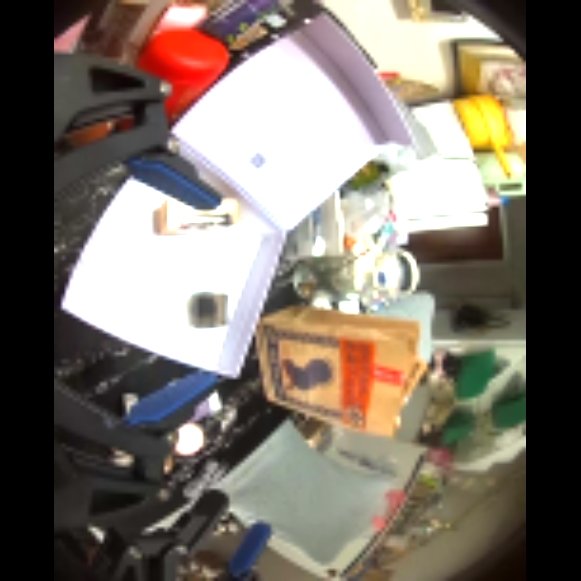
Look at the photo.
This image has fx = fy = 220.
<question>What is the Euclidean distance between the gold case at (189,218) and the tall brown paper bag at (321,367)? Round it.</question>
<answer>Approximately 0.25 m</answer>
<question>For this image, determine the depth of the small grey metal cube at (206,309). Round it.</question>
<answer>Approximately 0.26 m</answer>
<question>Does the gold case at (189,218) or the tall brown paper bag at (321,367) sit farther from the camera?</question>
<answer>The tall brown paper bag</answer>
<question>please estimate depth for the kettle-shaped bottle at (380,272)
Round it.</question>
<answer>Approximately 0.40 m</answer>
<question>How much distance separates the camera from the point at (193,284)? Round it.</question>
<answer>Approximately 0.28 m</answer>
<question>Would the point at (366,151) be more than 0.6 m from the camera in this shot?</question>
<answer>Nope</answer>
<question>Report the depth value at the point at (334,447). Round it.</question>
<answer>Approximately 1.32 m</answer>
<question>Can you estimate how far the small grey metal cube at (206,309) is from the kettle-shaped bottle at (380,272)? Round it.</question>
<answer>Approximately 0.32 m</answer>
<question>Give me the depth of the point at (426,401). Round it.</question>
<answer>Approximately 1.67 m</answer>
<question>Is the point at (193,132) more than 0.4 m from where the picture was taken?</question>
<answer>Nope</answer>
